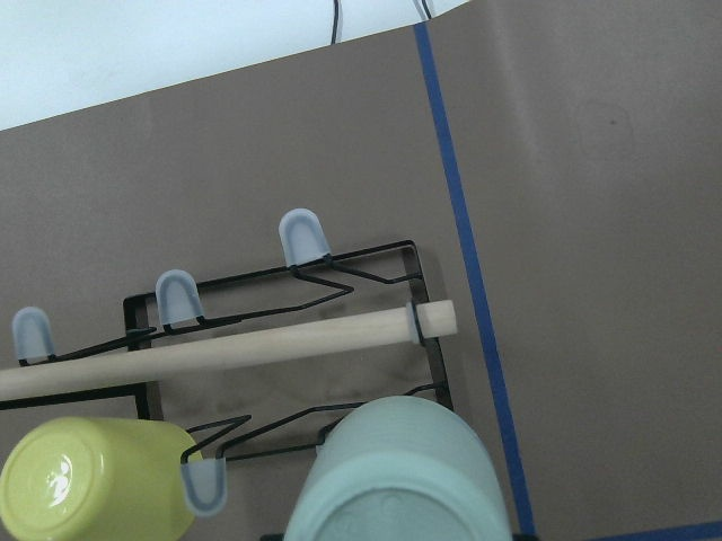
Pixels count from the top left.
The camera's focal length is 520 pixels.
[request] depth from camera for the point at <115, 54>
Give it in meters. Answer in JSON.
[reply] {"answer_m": 0.563}
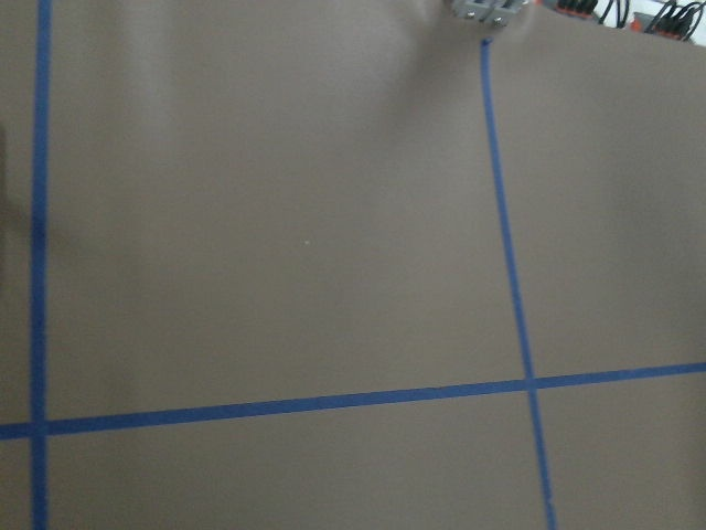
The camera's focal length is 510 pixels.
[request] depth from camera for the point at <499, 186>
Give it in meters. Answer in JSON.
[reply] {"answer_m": 0.503}
